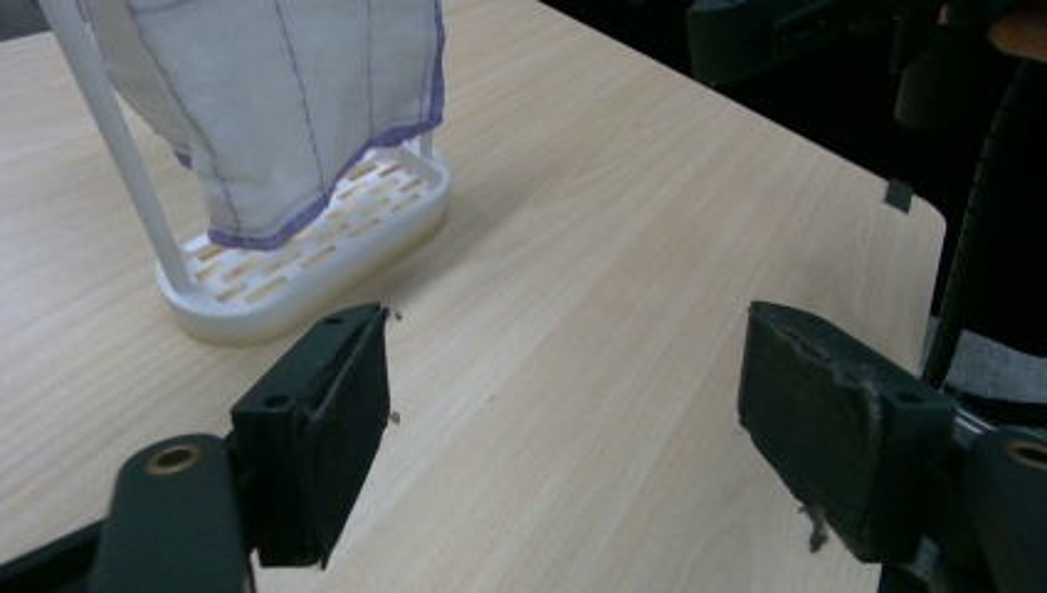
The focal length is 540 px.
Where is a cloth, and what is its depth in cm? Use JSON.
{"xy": [277, 85], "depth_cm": 18.4}
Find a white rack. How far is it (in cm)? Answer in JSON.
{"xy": [240, 292], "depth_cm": 25.3}
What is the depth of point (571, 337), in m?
0.29
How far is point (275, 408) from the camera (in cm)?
6.1
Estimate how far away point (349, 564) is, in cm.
20.0
